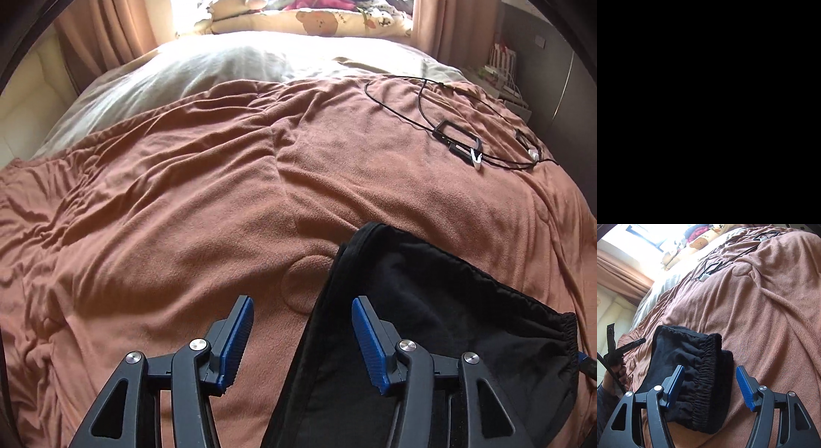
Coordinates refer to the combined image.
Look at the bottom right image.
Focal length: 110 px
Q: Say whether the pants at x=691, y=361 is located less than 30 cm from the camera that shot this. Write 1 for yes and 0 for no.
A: 1
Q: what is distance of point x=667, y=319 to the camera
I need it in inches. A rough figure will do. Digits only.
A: 15
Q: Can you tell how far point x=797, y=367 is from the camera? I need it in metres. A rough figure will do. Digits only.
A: 0.09
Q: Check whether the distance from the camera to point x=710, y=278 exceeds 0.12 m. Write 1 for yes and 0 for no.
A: 1
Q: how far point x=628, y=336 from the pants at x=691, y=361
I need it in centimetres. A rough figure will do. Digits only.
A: 85
